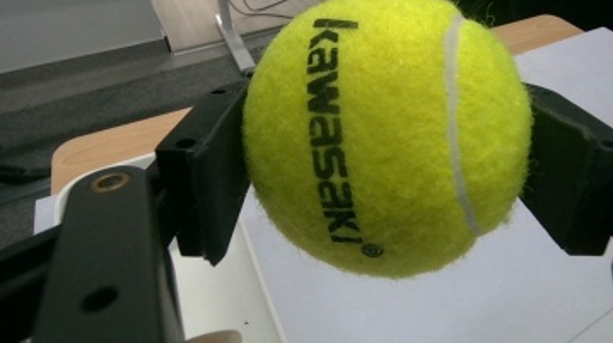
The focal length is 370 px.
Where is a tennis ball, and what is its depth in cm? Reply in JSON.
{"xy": [386, 116], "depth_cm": 7.0}
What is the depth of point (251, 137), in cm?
8.7
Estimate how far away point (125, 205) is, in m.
0.066
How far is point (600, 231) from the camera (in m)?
0.083
